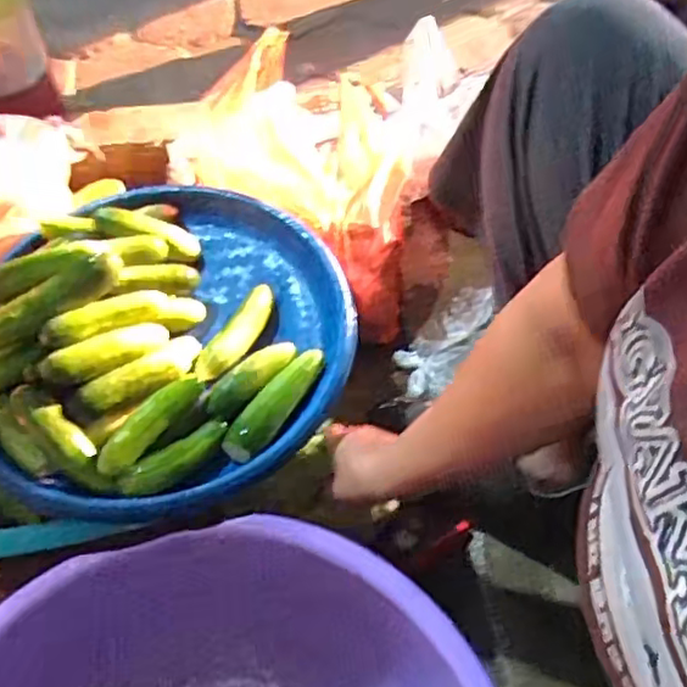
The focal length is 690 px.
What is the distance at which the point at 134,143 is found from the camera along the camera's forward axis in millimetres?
975

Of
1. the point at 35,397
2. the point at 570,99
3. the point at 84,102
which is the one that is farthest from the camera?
the point at 84,102

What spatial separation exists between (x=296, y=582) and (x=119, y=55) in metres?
1.005

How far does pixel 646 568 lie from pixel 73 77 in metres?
1.215

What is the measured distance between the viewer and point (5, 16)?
3.155 ft

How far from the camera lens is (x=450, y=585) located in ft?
2.205

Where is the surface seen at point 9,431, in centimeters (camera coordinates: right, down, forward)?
(-28.5, 7.5, 59.2)

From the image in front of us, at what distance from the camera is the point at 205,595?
56.6 centimetres

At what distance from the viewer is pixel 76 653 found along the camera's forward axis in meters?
0.529

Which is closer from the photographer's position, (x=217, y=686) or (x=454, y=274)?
(x=217, y=686)

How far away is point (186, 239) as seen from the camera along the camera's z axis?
73.3 centimetres

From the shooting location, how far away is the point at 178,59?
1.261 metres

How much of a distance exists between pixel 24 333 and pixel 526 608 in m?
0.531

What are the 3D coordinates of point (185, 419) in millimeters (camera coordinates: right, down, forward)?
(-138, 67, 604)

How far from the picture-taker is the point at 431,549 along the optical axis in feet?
2.250

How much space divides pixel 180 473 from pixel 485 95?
1.342 feet

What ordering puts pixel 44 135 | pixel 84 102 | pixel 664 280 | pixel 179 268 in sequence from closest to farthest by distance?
pixel 664 280
pixel 179 268
pixel 44 135
pixel 84 102

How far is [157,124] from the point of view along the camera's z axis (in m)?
0.967

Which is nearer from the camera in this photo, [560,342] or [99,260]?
[560,342]

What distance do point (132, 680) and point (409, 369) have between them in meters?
0.432

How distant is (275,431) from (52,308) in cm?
22.6

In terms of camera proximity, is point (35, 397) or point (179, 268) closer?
point (35, 397)

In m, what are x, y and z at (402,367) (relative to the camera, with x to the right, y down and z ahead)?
(0.070, 0.028, 0.818)
